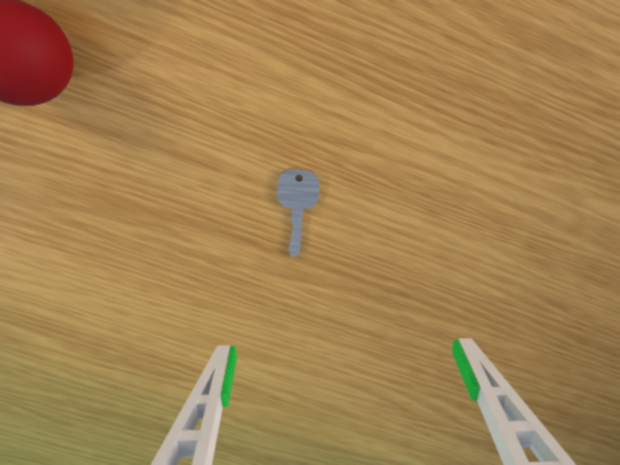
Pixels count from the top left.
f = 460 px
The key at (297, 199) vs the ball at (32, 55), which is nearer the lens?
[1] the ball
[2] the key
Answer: 1
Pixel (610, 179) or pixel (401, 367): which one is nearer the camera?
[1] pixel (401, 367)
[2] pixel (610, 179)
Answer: 2
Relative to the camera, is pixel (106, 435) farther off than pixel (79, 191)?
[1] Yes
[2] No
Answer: 1
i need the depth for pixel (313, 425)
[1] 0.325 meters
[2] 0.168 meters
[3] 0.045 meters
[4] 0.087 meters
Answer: 1
